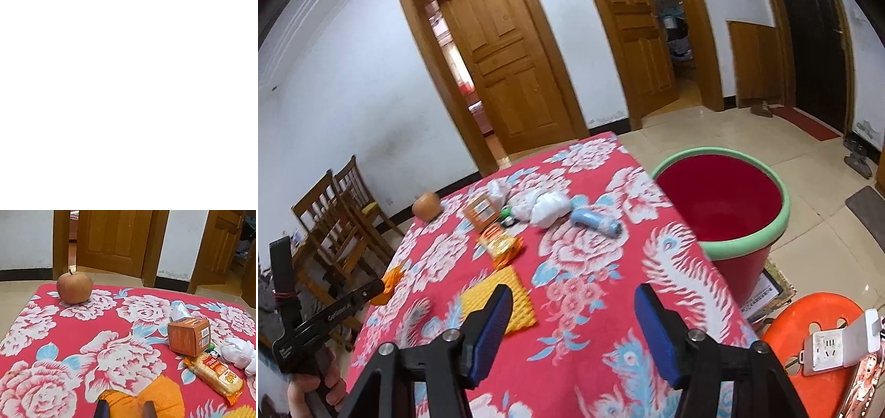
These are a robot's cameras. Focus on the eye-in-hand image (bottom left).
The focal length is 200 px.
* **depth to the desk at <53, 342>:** 0.3m.
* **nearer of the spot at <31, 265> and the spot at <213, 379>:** The spot at <213, 379>.
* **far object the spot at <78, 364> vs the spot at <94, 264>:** The spot at <94, 264>.
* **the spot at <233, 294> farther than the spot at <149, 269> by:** 0.4m.
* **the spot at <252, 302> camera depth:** 2.1m.
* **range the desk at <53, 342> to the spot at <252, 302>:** 2.5m.
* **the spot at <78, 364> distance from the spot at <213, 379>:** 0.2m.
